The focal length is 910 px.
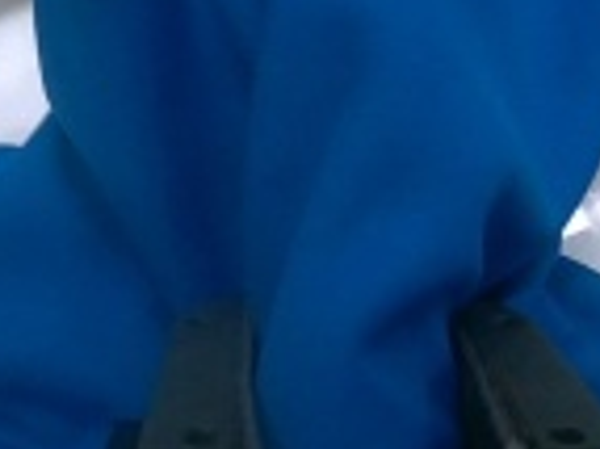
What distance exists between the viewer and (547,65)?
97 mm

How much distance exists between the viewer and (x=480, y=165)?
90 millimetres

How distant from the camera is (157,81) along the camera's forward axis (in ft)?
0.34

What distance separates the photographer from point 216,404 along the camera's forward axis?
82 millimetres

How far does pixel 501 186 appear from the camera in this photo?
9.0 centimetres

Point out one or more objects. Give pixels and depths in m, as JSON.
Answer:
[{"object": "blue cloth", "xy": [379, 65], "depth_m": 0.091}]

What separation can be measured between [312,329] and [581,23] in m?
0.04

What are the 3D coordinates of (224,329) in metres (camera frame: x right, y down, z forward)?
(-0.008, 0.011, 0.097)

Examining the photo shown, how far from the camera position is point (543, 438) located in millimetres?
74

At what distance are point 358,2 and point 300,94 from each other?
0.01m

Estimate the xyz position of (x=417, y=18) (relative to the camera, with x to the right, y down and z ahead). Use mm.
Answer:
(11, -20, 92)

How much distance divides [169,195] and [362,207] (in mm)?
29

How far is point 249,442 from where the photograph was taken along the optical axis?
3.19 inches

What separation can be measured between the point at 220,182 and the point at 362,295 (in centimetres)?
2.8

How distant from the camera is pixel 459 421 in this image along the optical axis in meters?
0.09
